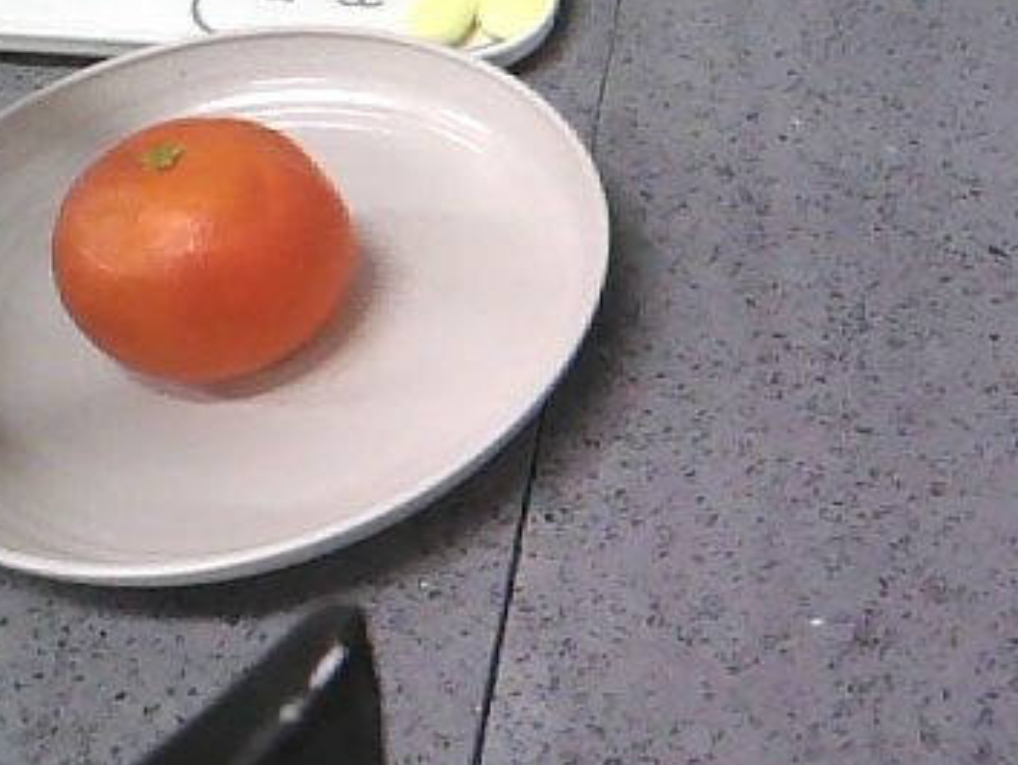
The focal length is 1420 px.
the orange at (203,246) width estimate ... 7.2 cm
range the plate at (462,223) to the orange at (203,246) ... 8.5 cm
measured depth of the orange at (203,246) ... 35.1 cm
